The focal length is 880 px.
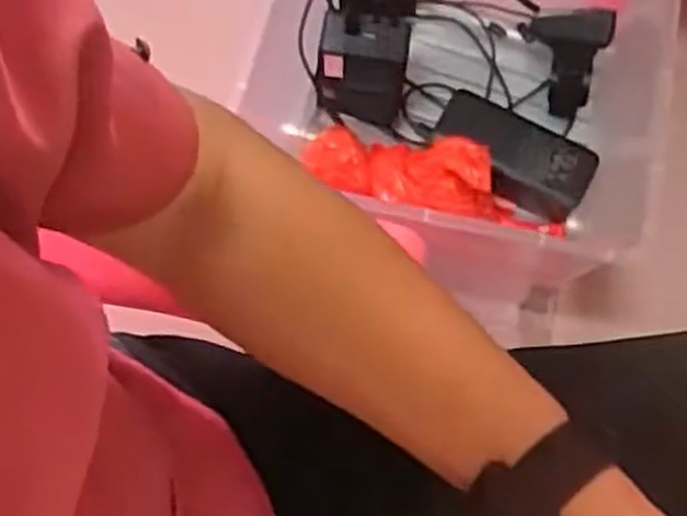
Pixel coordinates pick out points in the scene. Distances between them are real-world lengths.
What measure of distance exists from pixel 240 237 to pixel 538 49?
0.52 metres

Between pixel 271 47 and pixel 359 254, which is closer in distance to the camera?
pixel 359 254

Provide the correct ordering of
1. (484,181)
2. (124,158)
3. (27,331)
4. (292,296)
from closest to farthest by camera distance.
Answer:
(27,331) < (124,158) < (292,296) < (484,181)

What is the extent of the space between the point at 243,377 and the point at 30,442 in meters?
0.25

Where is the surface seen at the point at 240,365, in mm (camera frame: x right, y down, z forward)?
(-59, 61, 512)

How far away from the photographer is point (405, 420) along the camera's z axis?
34.5cm

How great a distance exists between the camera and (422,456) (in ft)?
1.13

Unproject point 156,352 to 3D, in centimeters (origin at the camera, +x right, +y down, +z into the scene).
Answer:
(-10.8, 5.4, 51.9)

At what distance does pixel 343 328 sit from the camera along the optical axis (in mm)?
347

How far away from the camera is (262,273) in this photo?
1.163ft

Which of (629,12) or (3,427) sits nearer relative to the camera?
(3,427)

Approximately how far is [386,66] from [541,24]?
16.9cm

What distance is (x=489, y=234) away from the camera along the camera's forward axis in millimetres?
571

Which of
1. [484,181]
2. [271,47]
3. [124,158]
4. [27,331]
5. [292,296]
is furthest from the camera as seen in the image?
[271,47]

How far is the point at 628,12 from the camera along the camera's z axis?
751 millimetres

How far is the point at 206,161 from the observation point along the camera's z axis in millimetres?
350

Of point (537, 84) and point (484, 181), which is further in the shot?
point (537, 84)

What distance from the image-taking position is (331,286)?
1.126 ft

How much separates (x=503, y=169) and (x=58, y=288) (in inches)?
19.29

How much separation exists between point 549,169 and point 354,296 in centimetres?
40.0

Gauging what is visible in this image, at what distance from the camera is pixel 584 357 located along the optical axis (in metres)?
0.50

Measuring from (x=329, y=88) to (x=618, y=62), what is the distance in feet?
0.93

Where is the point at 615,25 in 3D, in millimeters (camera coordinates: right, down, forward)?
(243, -207, 763)
